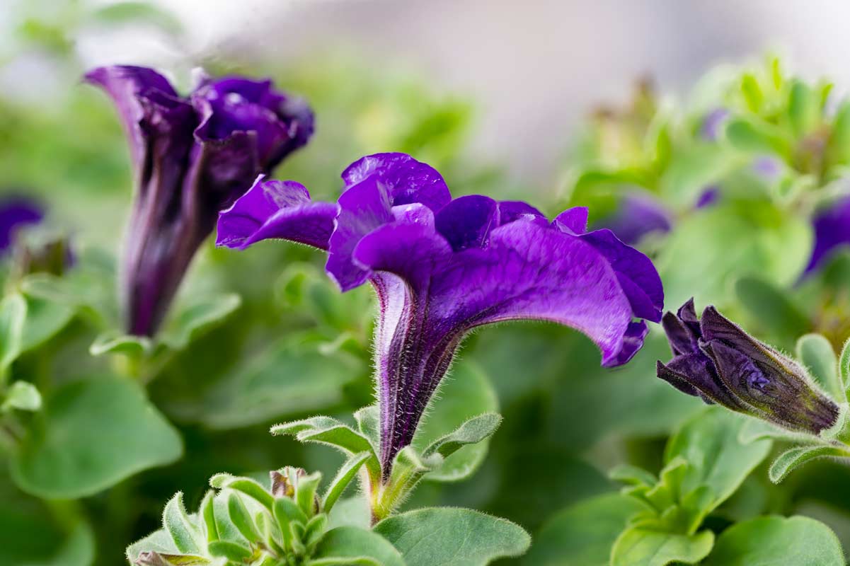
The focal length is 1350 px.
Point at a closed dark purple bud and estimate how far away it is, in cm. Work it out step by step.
Location: (190, 170)
Edges: (127, 328), (231, 78)
Apparent size = √((231 - 127)² + (328 - 78)²) = 271 px
True size ≈ 4.5 cm
Distance = focal length · true size / apparent size = 1350 · 4.5 / 271 = 22.4 cm
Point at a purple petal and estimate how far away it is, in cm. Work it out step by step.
Location: (253, 117)
Edges: (192, 95), (308, 136)
Apparent size = √((308 - 192)² + (136 - 95)²) = 123 px
True size ≈ 2.0 cm
Distance = focal length · true size / apparent size = 1350 · 2.0 / 123 = 22.0 cm
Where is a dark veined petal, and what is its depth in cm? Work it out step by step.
Location: (276, 216)
Edges: (219, 219), (335, 214)
Apparent size = √((335 - 219)² + (219 - 214)²) = 116 px
True size ≈ 1.6 cm
Distance = focal length · true size / apparent size = 1350 · 1.6 / 116 = 18.6 cm
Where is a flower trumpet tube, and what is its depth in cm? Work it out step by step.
Location: (453, 272)
Edges: (219, 224), (660, 313)
Apparent size = √((660 - 219)² + (313 - 224)²) = 450 px
True size ≈ 6.1 cm
Distance = focal length · true size / apparent size = 1350 · 6.1 / 450 = 18.3 cm
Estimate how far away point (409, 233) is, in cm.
17.5
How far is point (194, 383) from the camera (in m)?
0.284
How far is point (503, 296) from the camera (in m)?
0.185
